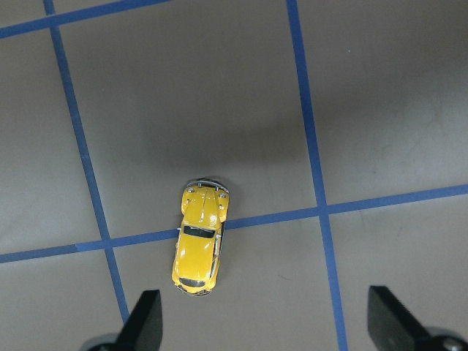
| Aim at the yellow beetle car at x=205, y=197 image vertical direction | up |
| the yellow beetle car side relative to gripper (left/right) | left |
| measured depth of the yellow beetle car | 33.9 cm |
